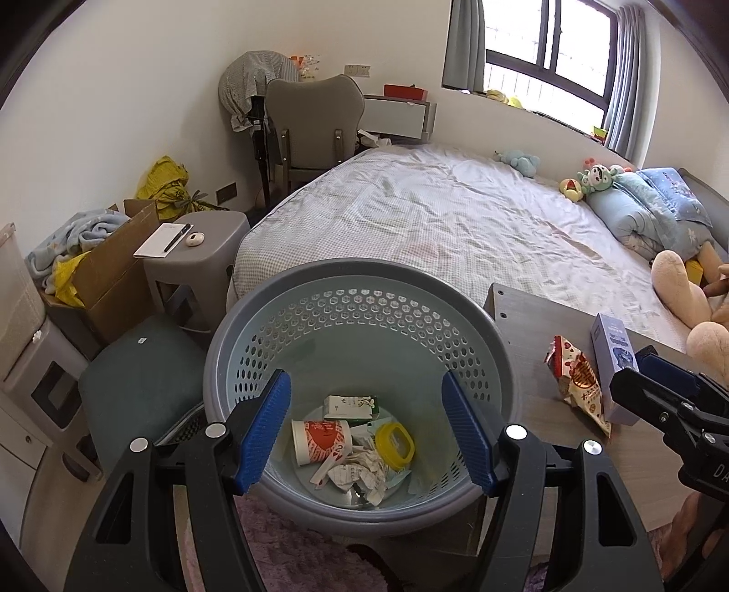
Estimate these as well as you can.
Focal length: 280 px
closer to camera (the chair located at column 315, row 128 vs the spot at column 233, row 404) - the spot at column 233, row 404
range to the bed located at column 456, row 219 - 68.2 centimetres
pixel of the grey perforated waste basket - column 255, row 328
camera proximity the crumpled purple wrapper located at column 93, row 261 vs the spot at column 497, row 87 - not in this picture
